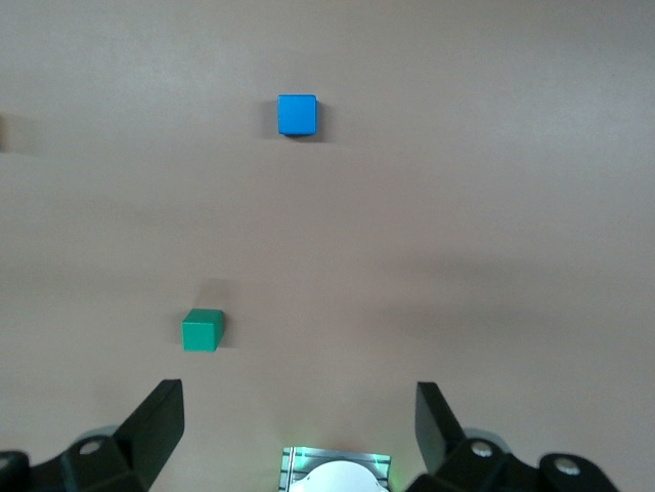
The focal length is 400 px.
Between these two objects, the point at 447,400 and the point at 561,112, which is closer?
the point at 561,112

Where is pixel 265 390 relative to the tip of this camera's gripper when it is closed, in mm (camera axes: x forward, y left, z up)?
(515, 100, -185)

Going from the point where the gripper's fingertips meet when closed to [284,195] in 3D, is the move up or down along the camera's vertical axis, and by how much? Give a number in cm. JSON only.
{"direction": "up", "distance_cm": 13.8}

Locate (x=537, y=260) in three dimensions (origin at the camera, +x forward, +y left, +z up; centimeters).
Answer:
(62.7, -33.1, -2.1)

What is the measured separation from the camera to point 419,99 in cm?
56.2

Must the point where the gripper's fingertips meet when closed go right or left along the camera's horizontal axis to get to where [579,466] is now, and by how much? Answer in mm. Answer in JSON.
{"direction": "right", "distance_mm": 70}

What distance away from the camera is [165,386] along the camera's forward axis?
139mm

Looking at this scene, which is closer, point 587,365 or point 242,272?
point 242,272

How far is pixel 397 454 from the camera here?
2.360ft

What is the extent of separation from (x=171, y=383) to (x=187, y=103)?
50.7 cm

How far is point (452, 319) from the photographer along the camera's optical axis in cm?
65.1

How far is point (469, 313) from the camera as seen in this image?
2.128 ft

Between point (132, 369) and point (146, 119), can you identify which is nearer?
point (146, 119)

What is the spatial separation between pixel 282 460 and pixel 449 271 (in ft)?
1.491

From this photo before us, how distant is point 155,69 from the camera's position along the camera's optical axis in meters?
0.545

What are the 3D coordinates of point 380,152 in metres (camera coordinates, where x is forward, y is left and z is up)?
(0.580, -0.073, 0.139)

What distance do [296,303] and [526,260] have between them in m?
0.374

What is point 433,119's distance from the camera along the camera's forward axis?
569 mm

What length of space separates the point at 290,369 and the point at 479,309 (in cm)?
33.0

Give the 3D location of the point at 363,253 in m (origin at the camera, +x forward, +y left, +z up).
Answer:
(0.619, -0.053, -0.009)

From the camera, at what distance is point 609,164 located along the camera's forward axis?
589 mm

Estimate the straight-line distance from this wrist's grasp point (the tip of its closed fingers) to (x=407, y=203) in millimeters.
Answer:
472

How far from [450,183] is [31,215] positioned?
63.6 cm

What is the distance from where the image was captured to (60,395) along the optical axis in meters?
0.675

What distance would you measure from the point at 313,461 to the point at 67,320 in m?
0.488
